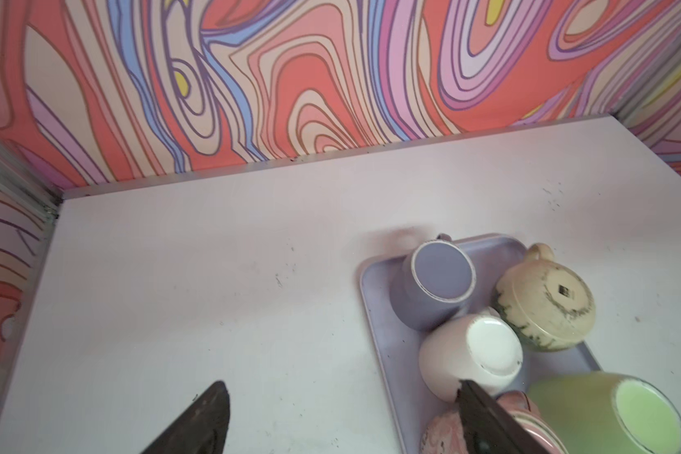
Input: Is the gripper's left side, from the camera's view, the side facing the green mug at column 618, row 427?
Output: No.
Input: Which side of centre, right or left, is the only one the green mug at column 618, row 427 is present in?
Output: Right.
